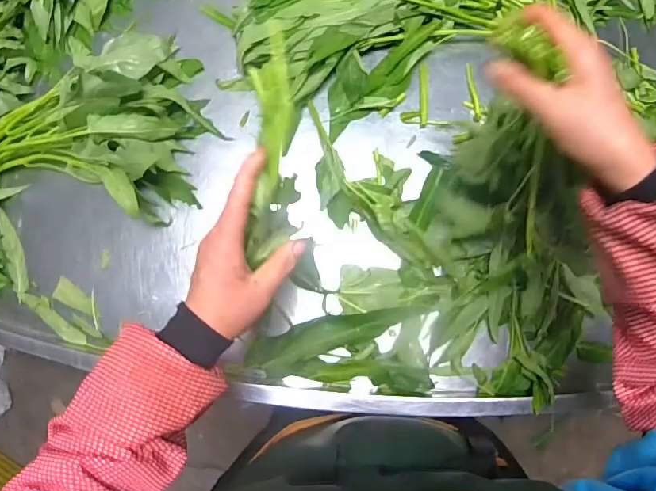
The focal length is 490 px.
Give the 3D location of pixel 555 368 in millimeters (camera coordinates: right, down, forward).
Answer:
(270, 154, 523)

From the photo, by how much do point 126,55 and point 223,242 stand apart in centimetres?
36.1

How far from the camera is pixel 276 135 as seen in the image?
0.342 metres

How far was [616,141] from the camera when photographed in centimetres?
25.6

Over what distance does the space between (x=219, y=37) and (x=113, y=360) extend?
0.458m

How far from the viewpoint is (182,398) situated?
332 millimetres

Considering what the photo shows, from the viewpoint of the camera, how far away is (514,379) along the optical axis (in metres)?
0.525

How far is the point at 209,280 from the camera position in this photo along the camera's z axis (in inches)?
14.11

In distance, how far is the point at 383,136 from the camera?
1.903 feet

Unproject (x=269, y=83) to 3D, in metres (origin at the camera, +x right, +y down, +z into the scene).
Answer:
(-0.041, -0.115, 0.330)

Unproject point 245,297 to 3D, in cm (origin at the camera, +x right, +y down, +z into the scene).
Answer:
(-6.2, 4.0, 36.5)

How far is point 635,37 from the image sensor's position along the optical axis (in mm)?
599

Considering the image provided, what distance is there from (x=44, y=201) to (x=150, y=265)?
0.187 m

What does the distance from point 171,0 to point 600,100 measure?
618 millimetres

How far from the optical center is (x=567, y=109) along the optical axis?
0.854 ft

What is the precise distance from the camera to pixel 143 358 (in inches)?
12.94
